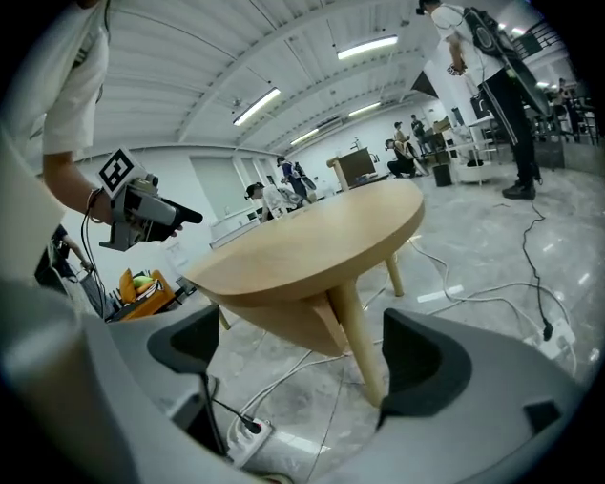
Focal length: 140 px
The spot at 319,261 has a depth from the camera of 0.1 metres.
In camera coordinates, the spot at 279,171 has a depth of 5.6 metres.
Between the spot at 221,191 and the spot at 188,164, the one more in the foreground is the spot at 188,164.
